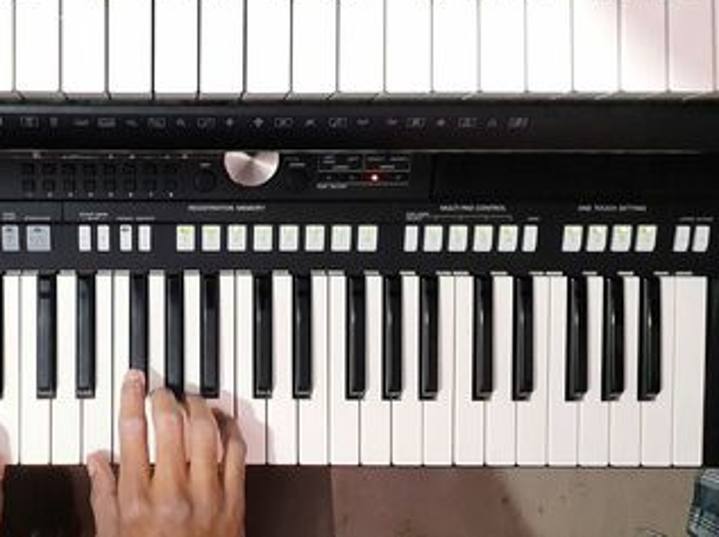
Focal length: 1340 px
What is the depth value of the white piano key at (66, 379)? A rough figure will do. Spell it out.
thirty-nine inches
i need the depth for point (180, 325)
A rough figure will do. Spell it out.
thirty-nine inches
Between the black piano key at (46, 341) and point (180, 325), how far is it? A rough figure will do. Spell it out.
four inches
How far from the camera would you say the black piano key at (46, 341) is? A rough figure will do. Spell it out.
thirty-nine inches
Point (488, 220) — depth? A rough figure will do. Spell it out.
thirty-nine inches
